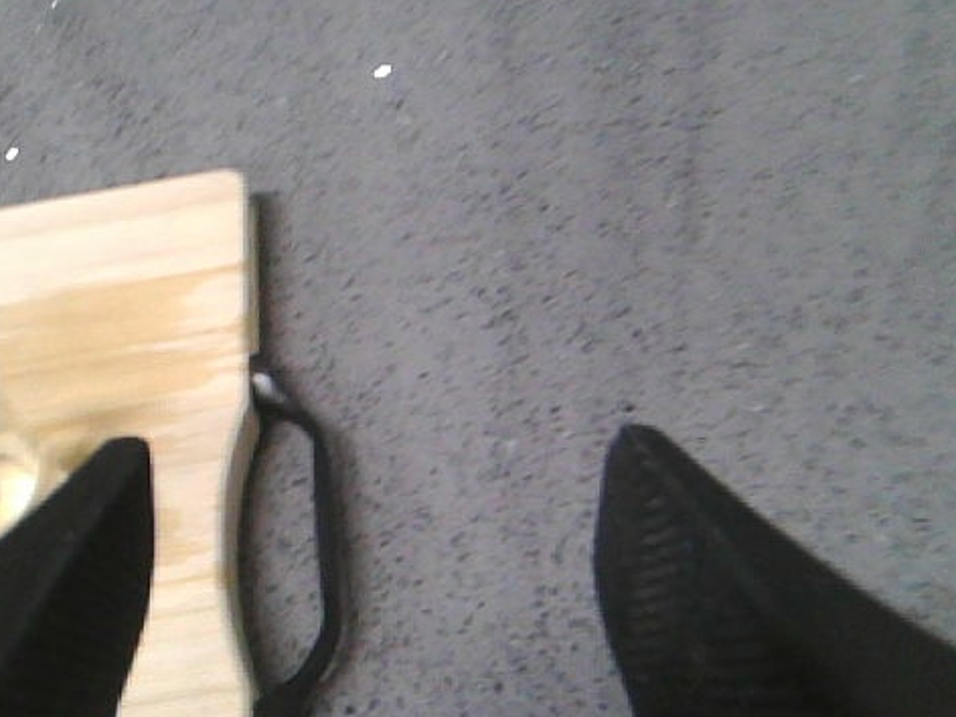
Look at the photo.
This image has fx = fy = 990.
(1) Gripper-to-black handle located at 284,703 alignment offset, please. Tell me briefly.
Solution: 0.023 m left and 0.107 m down, roughly.
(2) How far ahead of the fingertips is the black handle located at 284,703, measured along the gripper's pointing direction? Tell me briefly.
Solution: That'd be 0.075 m.
